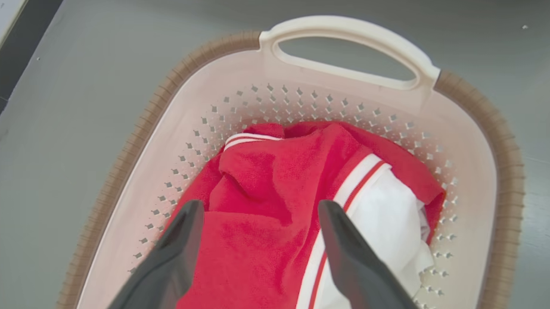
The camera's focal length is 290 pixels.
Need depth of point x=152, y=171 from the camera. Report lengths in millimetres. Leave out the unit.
224

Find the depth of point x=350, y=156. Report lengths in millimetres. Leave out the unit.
225

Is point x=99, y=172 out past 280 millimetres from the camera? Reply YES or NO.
YES

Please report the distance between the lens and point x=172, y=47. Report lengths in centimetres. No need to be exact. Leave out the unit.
44

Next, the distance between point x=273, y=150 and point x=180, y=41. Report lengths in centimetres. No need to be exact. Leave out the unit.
30

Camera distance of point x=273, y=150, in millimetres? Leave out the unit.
234

